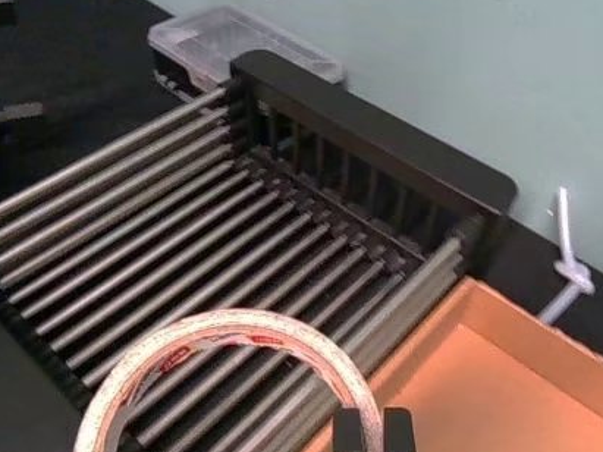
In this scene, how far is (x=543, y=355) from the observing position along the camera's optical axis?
1.031 feet

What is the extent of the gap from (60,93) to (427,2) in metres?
0.331

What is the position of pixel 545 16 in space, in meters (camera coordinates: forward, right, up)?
(0.332, 0.143, 0.123)

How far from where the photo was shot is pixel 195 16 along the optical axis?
52.0 centimetres

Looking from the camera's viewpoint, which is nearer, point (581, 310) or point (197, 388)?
point (197, 388)

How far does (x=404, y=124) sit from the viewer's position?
0.347m

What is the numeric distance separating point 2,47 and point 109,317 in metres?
0.374

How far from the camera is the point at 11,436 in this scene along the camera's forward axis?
217 millimetres

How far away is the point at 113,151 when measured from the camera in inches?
13.83

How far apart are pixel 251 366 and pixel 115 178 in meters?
0.142

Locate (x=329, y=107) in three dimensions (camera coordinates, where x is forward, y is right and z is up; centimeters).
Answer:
(35.9, 1.8, 7.3)

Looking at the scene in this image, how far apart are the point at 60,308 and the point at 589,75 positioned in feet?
1.126

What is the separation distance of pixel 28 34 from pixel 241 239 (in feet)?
1.236

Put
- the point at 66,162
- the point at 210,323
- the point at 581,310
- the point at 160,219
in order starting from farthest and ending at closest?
1. the point at 66,162
2. the point at 160,219
3. the point at 581,310
4. the point at 210,323

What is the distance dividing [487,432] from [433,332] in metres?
0.061

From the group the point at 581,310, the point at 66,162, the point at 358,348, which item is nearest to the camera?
the point at 358,348

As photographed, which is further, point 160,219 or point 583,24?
point 160,219

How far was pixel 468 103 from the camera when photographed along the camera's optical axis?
40.4 centimetres

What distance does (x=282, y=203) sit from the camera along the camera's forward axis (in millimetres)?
417

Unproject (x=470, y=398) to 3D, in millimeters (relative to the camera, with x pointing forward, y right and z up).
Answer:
(314, 95, -97)

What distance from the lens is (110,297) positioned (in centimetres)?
36.1

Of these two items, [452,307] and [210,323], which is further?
[452,307]

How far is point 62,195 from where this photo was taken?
0.344m
